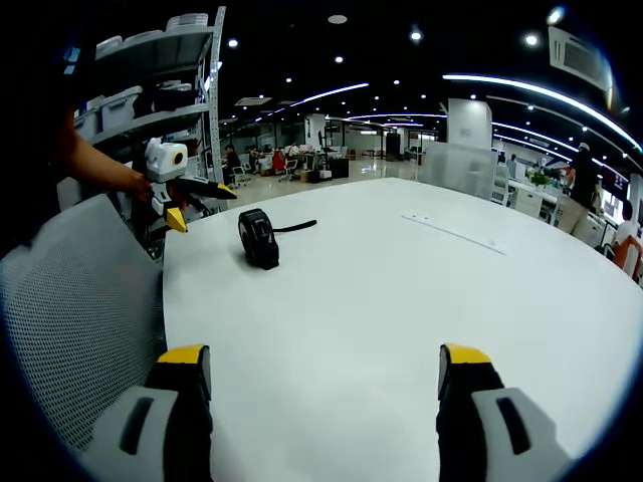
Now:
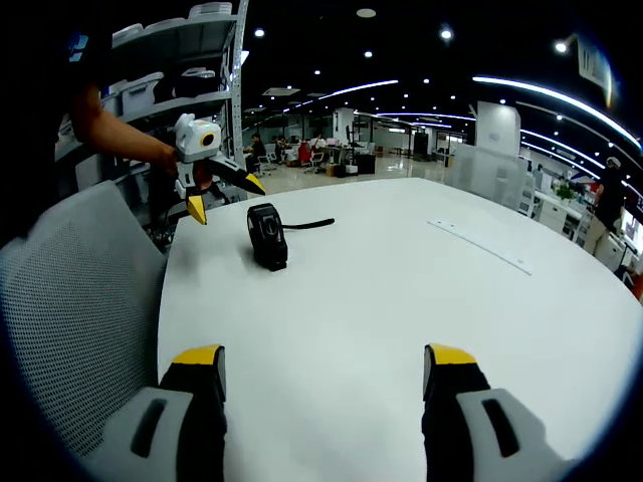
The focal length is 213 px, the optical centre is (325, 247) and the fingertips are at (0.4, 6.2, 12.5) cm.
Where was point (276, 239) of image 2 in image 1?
[268, 240]
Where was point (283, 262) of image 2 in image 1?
[276, 261]
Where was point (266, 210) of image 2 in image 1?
[257, 214]
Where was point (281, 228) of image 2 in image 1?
[272, 230]
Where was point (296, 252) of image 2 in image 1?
[285, 254]
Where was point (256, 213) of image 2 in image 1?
[248, 217]
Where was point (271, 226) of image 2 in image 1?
[263, 228]
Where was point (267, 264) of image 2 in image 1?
[262, 264]
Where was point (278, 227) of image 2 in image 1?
[269, 229]
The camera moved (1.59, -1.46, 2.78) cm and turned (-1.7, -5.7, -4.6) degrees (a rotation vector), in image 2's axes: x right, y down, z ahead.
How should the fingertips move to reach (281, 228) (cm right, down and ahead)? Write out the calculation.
Match in image 1: (272, 230)
Lens distortion: too large to triangulate
Depth ~ 31.3 cm
Right of the camera ~ -6.6 cm
Down from the camera ~ -2.9 cm
Offset = (right, down, depth) - fingertips = (-6.6, -2.9, 31.3) - (0.4, 6.2, 12.5) = (-7.0, -9.1, 18.8) cm
Between the fingers? no
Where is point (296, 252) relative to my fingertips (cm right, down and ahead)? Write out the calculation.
Match in image 1: (285, 254)
Lens distortion: too large to triangulate
Depth ~ 36.2 cm
Right of the camera = (x - centre x) * depth / focal length = (296 - 325) * 36.2 / 213 = -4.9 cm
Down from the camera = (y - centre y) * depth / focal length = (252 - 247) * 36.2 / 213 = 0.8 cm
Offset = (right, down, depth) - fingertips = (-4.9, 0.8, 36.2) - (0.4, 6.2, 12.5) = (-5.3, -5.4, 23.7) cm
Between the fingers? no
